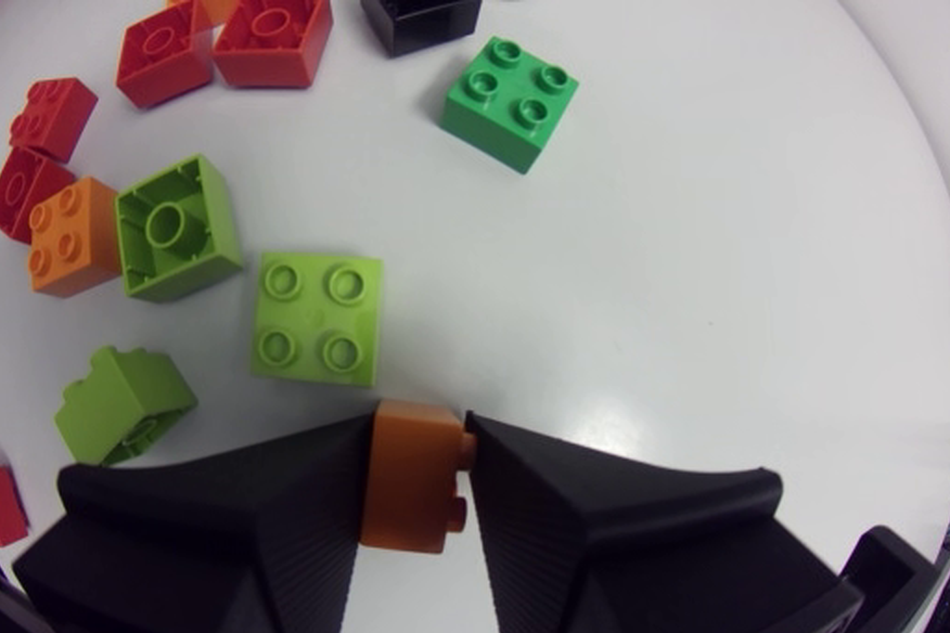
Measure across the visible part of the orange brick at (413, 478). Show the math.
True size ≈ 1.9 cm
Edges: (367, 472), (456, 484)
Size in pixels = √((456 − 367)² + (484 − 472)²) = 90 px
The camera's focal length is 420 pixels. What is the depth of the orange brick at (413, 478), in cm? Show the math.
Depth = focal length × true size / size in pixels = 420 × 1.9 / 90 = 8.9 cm
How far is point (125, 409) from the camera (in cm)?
8.2
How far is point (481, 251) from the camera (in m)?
0.123
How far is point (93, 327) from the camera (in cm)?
11.3
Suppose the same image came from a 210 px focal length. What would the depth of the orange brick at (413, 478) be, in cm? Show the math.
Depth = focal length × true size / size in pixels = 210 × 1.9 / 90 = 4.4 cm
